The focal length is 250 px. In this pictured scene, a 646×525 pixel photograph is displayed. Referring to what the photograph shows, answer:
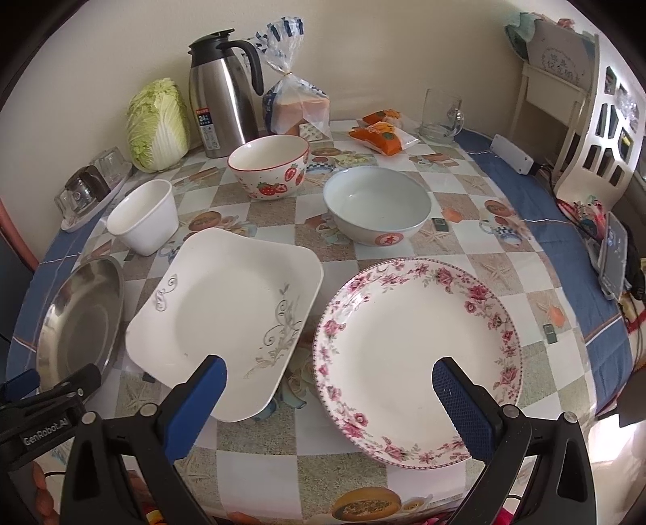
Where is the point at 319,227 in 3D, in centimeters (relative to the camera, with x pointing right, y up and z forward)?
(-1.0, 6.8, 28.8)

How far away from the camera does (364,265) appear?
25.5 cm

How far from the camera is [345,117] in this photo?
508 millimetres

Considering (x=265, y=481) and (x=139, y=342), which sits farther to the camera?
(x=139, y=342)

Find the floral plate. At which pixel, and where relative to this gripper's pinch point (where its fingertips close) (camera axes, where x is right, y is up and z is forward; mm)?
[416,355], offset (74, -24, 66)

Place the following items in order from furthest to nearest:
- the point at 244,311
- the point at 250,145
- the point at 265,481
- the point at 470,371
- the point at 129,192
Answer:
the point at 129,192 > the point at 250,145 > the point at 244,311 > the point at 470,371 > the point at 265,481

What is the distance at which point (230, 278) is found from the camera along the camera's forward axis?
24.2 centimetres

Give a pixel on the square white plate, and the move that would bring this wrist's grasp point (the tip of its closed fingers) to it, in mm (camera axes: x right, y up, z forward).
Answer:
(226, 311), offset (-97, 11, 92)

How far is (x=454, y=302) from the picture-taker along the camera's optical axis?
215 mm

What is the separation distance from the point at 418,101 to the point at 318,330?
0.616m

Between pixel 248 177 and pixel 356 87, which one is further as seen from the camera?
pixel 356 87

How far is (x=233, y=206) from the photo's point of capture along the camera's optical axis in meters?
0.322

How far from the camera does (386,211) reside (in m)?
0.269

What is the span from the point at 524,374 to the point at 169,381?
0.325 m

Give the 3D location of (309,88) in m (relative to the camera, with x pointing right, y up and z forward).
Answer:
(-0.033, 0.363, 0.352)

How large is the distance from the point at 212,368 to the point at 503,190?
483mm

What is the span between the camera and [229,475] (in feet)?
0.459

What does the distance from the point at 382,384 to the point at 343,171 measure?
224 mm

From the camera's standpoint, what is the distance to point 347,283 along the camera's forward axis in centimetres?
20.4
